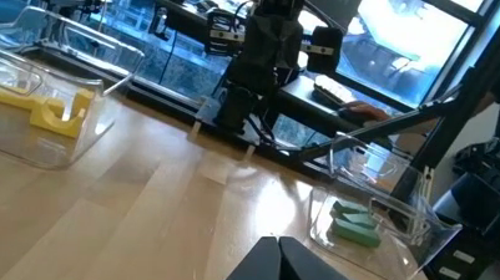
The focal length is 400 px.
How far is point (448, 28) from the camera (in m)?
3.485
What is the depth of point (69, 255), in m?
0.334
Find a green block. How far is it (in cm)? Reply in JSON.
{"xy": [352, 232], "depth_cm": 61.3}
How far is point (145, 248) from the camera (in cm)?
38.7
